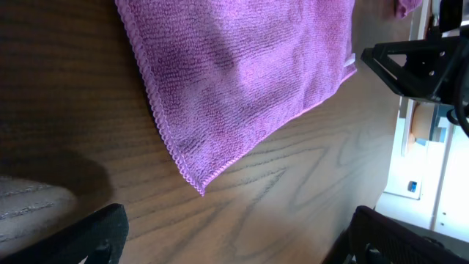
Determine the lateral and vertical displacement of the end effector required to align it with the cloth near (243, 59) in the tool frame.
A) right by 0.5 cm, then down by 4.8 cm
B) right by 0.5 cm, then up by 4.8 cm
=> B)
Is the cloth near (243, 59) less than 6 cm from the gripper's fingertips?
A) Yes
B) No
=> B)
